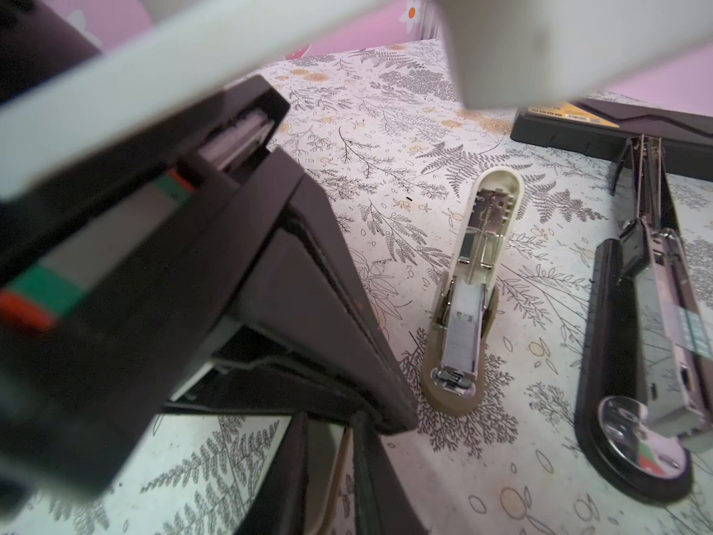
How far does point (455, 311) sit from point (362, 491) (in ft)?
0.34

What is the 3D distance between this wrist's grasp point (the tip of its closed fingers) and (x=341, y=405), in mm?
8

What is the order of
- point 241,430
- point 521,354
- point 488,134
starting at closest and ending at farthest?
point 241,430, point 521,354, point 488,134

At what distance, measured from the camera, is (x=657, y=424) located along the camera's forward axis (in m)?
0.12

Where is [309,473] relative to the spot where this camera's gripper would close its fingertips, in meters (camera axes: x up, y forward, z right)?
(-0.030, 0.027, -0.010)

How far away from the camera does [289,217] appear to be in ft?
0.22

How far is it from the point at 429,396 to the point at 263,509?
0.10 metres

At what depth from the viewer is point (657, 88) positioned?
0.46m

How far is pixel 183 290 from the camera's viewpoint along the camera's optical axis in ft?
0.13

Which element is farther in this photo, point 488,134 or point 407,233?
point 488,134

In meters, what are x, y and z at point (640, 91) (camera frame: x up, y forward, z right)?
(0.242, 0.472, 0.411)

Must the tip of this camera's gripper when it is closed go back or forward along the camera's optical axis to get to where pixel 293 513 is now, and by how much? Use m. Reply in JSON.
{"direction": "back", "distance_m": 0.031}

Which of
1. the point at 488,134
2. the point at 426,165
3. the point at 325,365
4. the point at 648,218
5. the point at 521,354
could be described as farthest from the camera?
the point at 488,134

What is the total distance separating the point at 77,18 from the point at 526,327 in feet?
2.17

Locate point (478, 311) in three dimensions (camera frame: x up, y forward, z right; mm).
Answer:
(-21, 158, 60)

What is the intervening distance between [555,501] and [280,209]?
0.15m

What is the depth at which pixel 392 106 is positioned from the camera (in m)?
0.39

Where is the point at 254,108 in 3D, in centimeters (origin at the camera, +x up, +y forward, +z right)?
(4.4, 8.5, -3.0)

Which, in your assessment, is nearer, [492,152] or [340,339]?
[340,339]

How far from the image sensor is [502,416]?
0.14 metres

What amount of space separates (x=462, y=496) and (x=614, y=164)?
33.4 centimetres

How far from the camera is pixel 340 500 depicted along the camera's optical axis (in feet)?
0.39

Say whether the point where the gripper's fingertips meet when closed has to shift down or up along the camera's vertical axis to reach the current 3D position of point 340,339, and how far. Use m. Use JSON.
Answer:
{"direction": "up", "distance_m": 0.033}

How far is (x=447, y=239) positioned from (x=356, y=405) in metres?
0.15

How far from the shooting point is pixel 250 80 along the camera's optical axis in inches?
3.34

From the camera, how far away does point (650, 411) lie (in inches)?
4.90

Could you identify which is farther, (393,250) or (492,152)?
(492,152)
